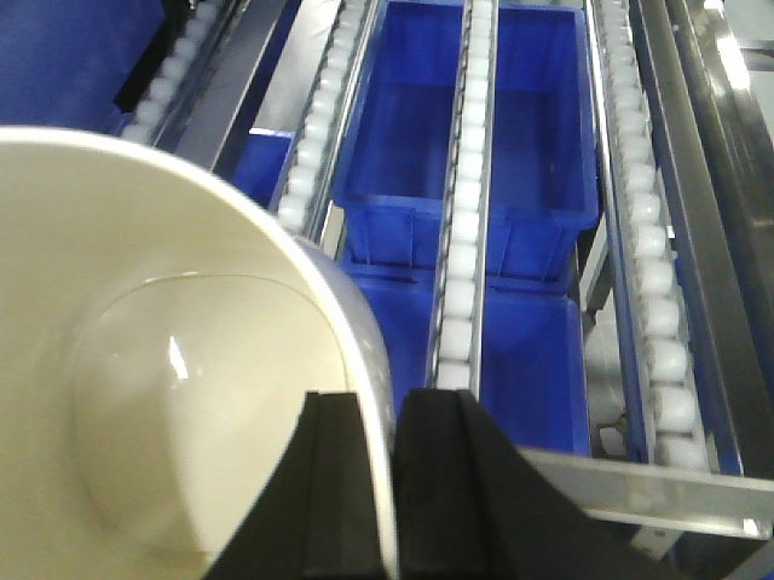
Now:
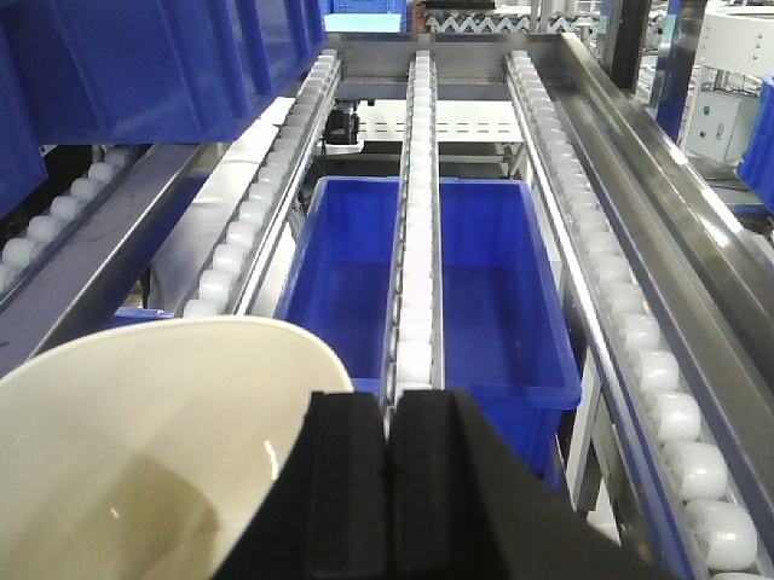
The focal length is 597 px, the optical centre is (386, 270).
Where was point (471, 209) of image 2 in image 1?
[525, 36]
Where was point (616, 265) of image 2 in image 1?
[634, 120]
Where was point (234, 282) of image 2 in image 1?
[330, 124]
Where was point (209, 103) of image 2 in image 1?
out of view
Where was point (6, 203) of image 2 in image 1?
[141, 45]
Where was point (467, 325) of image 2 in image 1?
[510, 150]
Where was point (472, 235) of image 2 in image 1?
[523, 61]
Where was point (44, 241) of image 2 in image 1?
[178, 80]
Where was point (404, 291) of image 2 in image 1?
[462, 137]
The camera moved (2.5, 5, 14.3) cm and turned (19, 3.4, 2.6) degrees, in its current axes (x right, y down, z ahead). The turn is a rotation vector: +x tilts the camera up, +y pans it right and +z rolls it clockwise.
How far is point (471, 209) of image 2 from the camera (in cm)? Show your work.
Match in image 1: (525, 36)
Lens distortion: small
With the camera's turn undone = (525, 36) rotated by (-19, -3.4, -2.6) degrees = (474, 242)
Disparity in y = 242 - 209 = 33 px
Pixels from centre = 242 - 270 = -28 px
Depth = (focal length × move down - pixels from centre × move ahead) / disparity = (597 × 5 - (-28) × 14.3) / 33 = (2985 - (-400.4)) / 33 = 3385.4 / 33 = 102.6 cm
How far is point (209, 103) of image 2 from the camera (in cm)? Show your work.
Match in image 1: out of view, so can't triangulate
Depth by eye ≈ 56.8 cm
